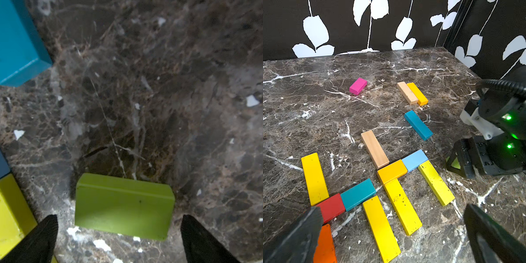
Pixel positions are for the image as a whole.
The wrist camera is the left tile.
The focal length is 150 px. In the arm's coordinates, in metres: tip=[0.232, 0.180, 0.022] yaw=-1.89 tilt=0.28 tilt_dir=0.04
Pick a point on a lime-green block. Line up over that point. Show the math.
Lime-green block: pixel (124, 205)
Spot straight below the gripper: (119, 219)
Error right in the picture ≈ 0.004 m
Error up in the picture ≈ 0.012 m
Picture right, in the arm's axes = (cos(yaw), sin(yaw)) = (cos(-1.89), sin(-1.89)) = (-0.314, -0.949)
Picture up, in the arm's axes = (-sin(yaw), cos(yaw)) = (0.949, -0.314)
Move = error right × picture right + error up × picture up = 0.004 × (-0.314, -0.949) + 0.012 × (0.949, -0.314) = (0.010, -0.008) m
Target = tip + move = (0.232, 0.180) + (0.010, -0.008) = (0.242, 0.172) m
Distance to move = √(0.010² + (-0.008)²) = 0.013 m
Lined up already (within 0.02 m)? 0.013 < 0.02, so yes
